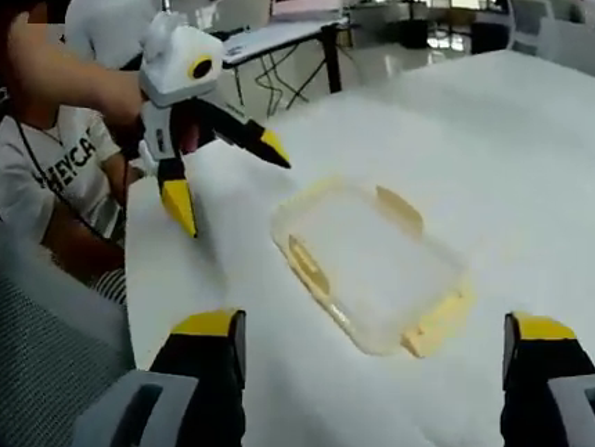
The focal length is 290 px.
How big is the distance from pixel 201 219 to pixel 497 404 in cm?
33.6

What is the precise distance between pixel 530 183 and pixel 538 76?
53.3 cm

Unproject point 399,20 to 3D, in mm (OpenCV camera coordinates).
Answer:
(1501, -3312, 3726)

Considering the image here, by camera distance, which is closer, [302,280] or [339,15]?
[302,280]

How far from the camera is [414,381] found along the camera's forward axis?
159mm

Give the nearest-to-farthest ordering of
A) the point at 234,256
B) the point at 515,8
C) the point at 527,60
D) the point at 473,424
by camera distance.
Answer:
the point at 473,424, the point at 234,256, the point at 527,60, the point at 515,8

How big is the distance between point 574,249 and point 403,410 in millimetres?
204

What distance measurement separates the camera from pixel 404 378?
16.2 centimetres

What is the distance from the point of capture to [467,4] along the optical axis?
3.062 metres

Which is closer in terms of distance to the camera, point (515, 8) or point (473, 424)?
point (473, 424)

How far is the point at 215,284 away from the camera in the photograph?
10.34 inches

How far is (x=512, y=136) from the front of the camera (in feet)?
1.051

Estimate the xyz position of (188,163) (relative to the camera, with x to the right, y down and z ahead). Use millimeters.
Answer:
(-186, -93, 464)

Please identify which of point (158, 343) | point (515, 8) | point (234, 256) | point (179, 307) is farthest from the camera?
point (515, 8)

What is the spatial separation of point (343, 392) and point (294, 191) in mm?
226

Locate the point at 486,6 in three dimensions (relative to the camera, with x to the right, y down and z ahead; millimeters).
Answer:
(2711, -3328, 2853)

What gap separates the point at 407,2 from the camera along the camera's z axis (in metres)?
3.569

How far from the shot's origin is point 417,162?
323 mm

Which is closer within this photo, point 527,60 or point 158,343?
point 158,343

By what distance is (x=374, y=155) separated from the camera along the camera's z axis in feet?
1.166

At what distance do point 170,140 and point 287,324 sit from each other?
18.5 cm

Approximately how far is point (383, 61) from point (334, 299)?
12.944ft

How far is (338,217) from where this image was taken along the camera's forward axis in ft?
0.942
